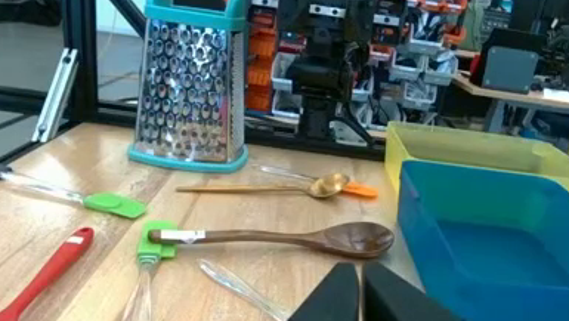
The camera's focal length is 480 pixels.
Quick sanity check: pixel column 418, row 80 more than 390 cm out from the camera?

No

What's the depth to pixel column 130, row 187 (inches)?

21.5 in

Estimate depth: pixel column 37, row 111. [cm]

76.5 cm

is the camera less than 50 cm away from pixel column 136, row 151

No

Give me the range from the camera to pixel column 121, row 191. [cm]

53.4 cm

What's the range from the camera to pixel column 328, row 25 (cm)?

56.8 cm

